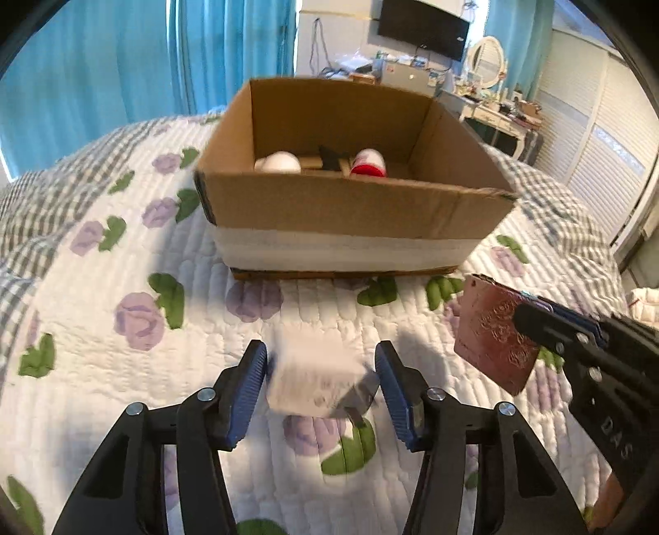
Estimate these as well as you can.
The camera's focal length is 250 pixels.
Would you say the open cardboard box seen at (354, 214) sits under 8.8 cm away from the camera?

No

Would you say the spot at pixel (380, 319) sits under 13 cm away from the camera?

No

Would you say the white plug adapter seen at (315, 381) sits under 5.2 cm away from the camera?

No

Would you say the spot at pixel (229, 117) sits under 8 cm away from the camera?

No

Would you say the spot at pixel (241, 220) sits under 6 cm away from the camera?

No

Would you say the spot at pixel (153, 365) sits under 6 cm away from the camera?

No

